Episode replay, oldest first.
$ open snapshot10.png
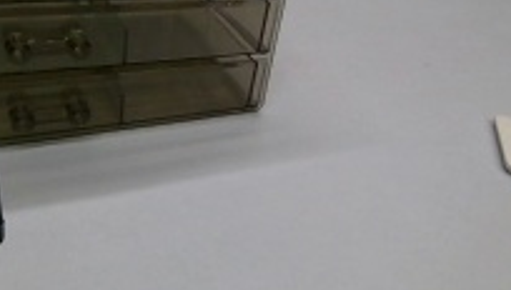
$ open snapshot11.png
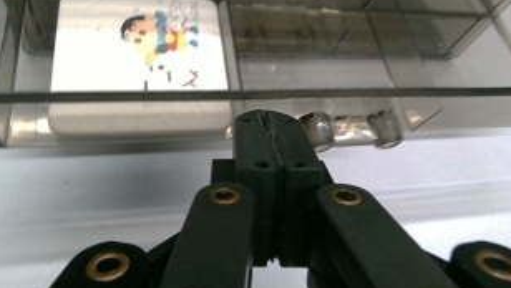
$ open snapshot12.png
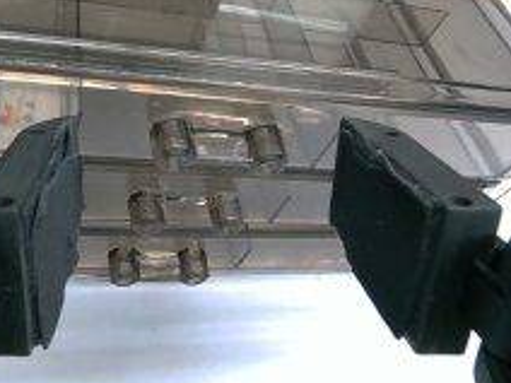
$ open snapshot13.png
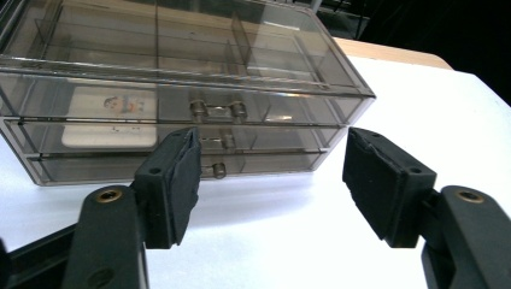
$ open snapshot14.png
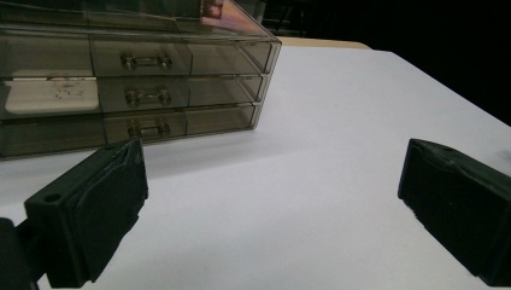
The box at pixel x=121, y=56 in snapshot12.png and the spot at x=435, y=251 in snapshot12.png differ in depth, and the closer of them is the spot at x=435, y=251 in snapshot12.png.
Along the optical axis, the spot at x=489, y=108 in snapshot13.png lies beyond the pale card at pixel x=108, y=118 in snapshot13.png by 13.1 in.
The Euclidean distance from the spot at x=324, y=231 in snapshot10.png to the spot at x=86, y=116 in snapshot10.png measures 4.9 in.
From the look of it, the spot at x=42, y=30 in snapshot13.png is 6.8 in from the camera.
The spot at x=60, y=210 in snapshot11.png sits 5.2 in from the camera.
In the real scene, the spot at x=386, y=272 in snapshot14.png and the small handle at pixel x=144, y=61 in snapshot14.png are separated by 9.8 in, point to point.
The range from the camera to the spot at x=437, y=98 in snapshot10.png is 14.0 in.
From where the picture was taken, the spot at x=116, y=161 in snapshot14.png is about 2.9 in away.
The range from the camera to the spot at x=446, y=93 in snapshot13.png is 18.5 in.
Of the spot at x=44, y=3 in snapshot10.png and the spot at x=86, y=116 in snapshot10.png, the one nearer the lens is the spot at x=44, y=3 in snapshot10.png.
